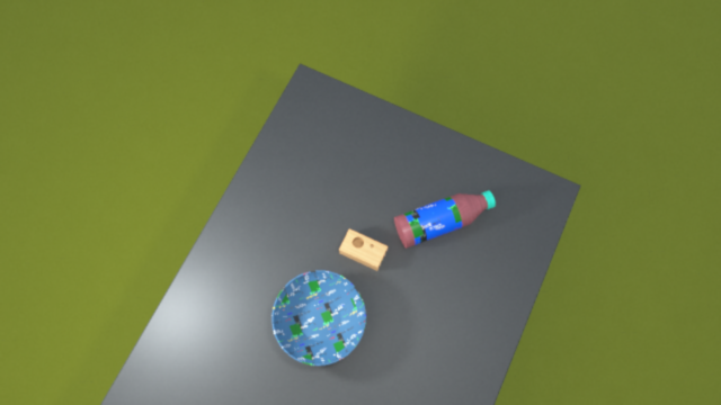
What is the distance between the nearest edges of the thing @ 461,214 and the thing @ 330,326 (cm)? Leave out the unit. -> 11.3
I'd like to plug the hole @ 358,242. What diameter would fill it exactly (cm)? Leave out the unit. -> 2.0
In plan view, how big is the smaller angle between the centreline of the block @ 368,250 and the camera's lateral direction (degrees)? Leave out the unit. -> 25
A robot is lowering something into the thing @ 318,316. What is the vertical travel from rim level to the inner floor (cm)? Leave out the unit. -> 4.0
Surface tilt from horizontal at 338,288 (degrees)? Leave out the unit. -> 44
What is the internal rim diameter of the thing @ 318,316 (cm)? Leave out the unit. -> 14.7
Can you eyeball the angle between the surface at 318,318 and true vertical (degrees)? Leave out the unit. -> 90
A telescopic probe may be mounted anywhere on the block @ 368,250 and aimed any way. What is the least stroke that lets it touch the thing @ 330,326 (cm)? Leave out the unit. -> 4.5
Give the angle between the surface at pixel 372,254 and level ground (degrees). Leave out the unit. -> 1
